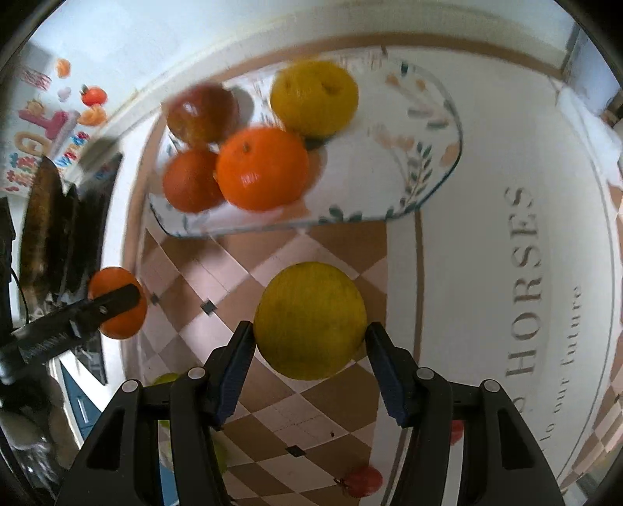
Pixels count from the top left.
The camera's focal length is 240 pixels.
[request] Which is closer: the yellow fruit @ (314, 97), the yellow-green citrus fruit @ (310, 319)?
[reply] the yellow-green citrus fruit
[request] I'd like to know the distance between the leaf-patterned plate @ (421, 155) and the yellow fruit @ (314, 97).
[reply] about 8.1 cm
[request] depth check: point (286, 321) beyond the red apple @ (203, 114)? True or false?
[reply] false
